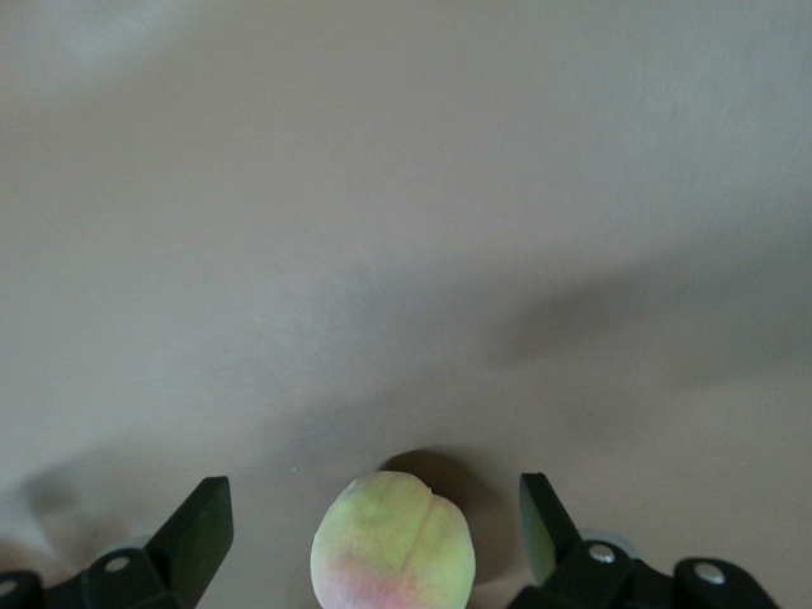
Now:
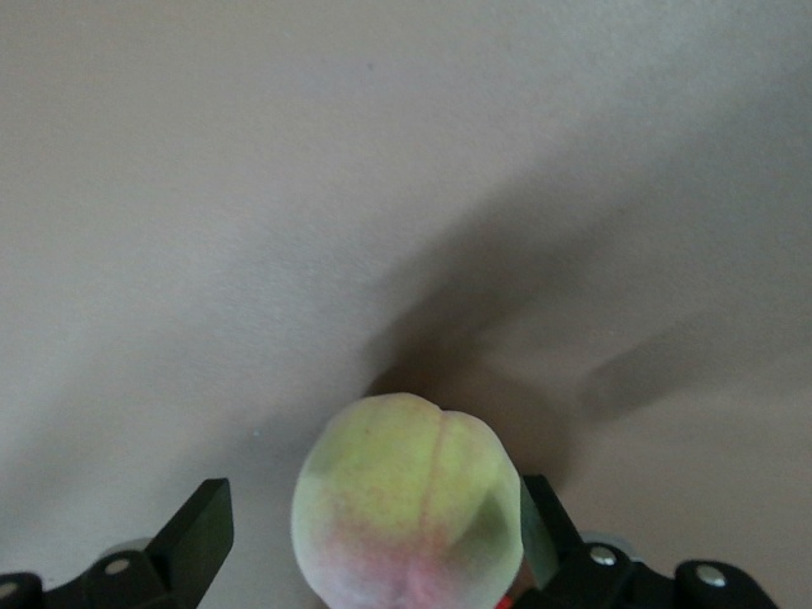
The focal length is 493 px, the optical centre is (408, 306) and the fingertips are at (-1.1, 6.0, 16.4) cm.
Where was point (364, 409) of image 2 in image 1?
[382, 480]
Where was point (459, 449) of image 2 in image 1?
[438, 526]
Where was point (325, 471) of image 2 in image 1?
[347, 517]
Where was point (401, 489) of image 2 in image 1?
[395, 544]
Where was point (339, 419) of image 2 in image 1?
[364, 482]
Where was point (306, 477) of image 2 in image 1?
[332, 517]
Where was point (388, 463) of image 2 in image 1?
[390, 524]
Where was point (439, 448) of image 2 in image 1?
[426, 522]
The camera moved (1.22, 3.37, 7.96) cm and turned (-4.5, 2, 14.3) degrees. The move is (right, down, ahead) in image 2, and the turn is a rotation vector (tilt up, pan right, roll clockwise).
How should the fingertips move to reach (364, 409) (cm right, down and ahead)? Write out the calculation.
Same point in image 1: (382, 480)
Lens distortion: small
Corrected for the turn = (382, 480) rotated by (4.5, -2, -14.3) degrees = (404, 441)
Parallax in x = 404 - 364 = 40 px
Pixels from centre = 404 - 408 = -4 px
Depth = (focal length * move right - pixels from centre * move ahead) / parallax = (493 * 1.22 - (-4) * 7.96) / 40 = (601.46 - (-31.84)) / 40 = 633.3 / 40 = 15.8 cm
Right of the camera = (x - centre x) * depth / focal length = (364 - 408) * 15.8 / 493 = -1.4 cm
Down from the camera = (y - centre y) * depth / focal length = (409 - 306) * 15.8 / 493 = 3.3 cm
Offset = (right, down, depth) - fingertips = (-1.4, 3.3, 15.8) - (-1.1, 6.0, 16.4) = (-0.3, -2.7, -0.6) cm
Would the fingertips close on that exact spot? no
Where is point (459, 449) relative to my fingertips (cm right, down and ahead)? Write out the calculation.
Same point in image 1: (438, 526)
Lens distortion: small, but there's too little parallax to triangulate reliably
Depth by eye: about 15.2 cm
Right of the camera = (x - centre x) * depth / focal length = (459 - 408) * 15.2 / 493 = 1.6 cm
Down from the camera = (y - centre y) * depth / focal length = (449 - 306) * 15.2 / 493 = 4.4 cm
Offset = (right, down, depth) - fingertips = (1.6, 4.4, 15.2) - (-1.1, 6.0, 16.4) = (2.7, -1.6, -1.2) cm
Would the fingertips close on that exact spot? maybe
